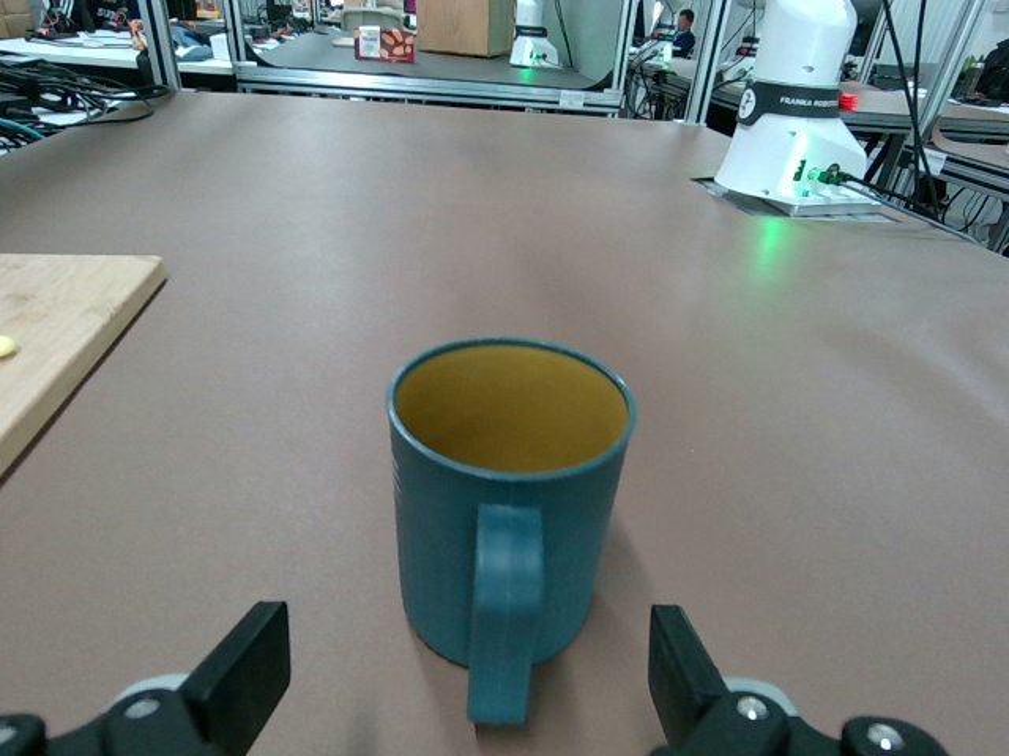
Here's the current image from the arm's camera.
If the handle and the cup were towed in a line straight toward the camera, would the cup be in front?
no
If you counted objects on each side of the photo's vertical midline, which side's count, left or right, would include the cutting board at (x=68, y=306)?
left
